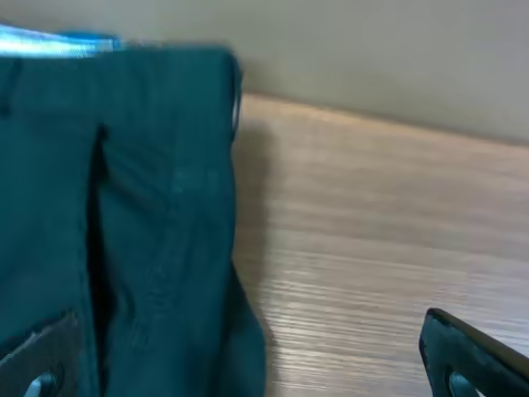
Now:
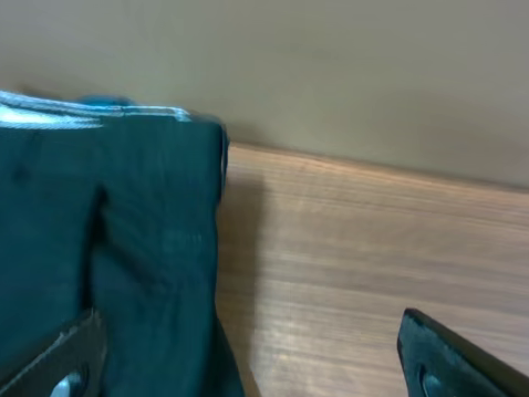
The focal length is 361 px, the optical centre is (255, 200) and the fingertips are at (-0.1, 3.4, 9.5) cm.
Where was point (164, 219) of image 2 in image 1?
[173, 157]
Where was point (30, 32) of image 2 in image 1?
out of view
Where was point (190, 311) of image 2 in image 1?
[208, 256]
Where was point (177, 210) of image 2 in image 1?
[189, 148]
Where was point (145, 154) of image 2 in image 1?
[148, 87]
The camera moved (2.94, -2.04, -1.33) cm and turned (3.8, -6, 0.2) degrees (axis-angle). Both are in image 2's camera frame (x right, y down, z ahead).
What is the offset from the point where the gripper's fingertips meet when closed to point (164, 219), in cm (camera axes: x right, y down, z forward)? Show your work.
In image 1: (173, 157)
Lens distortion: small
Corrected for the turn = (173, 157) rotated by (-3.8, 6, -0.2) degrees = (212, 182)
Parallax in x = 212 - 164 = 48 px
Pixels from centre = 212 - 255 = -43 px
Depth = (focal length * move right - pixels from centre * move ahead) / parallax = (361 * 2.94 - (-43) * (-1.33)) / 48 = (1061.34 - 57.19) / 48 = 1004.15 / 48 = 20.9 cm
Right of the camera = (x - centre x) * depth / focal length = (164 - 255) * 20.9 / 361 = -5.3 cm
Down from the camera = (y - centre y) * depth / focal length = (219 - 200) * 20.9 / 361 = 1.1 cm
From the fingertips = (right, down, depth) - fingertips = (-5.3, 1.1, 20.9) - (-0.1, 3.4, 9.5) = (-5.2, -2.3, 11.4) cm
Is that point where the fingertips would close? no
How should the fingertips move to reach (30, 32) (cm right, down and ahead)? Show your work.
In image 1: out of view, so can't triangulate
Depth ~ 24.0 cm
Right of the camera ~ -15.2 cm
Down from the camera ~ -11.3 cm
From the fingertips = (right, down, depth) - fingertips = (-15.2, -11.3, 24.0) - (-0.1, 3.4, 9.5) = (-15.1, -14.7, 14.5) cm
Is that point where the fingertips would close? no
